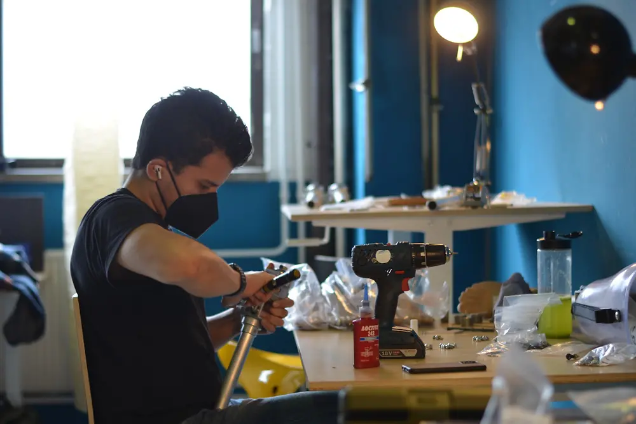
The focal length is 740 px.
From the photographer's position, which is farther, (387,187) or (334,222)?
(387,187)

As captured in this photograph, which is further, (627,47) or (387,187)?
(387,187)

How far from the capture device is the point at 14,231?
3.72 metres

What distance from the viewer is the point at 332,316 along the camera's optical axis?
6.61 ft

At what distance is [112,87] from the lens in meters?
3.55

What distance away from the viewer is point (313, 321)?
78.9 inches

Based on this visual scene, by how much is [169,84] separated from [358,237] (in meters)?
1.33

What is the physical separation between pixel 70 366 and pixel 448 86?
2.31m

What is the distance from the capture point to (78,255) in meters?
1.57

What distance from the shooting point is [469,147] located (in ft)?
11.3

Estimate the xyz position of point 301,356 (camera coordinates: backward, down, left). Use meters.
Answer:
(-1.64, 0.32, 0.04)

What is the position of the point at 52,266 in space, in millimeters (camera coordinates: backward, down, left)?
(-3768, 273, 1343)

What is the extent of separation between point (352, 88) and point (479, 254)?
108 centimetres

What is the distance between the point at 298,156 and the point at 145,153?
7.68ft

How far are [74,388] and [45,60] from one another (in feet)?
5.61

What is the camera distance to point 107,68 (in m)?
3.63

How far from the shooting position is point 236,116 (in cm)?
173

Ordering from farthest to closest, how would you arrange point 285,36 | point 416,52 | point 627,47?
1. point 285,36
2. point 416,52
3. point 627,47

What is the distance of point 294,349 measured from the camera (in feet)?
12.8

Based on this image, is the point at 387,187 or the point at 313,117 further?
the point at 313,117

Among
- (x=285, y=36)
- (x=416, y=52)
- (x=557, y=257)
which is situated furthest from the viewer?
(x=285, y=36)

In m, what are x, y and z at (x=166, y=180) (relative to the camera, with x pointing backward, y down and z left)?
(-1.65, -0.07, 0.34)

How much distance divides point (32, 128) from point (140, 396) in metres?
2.84
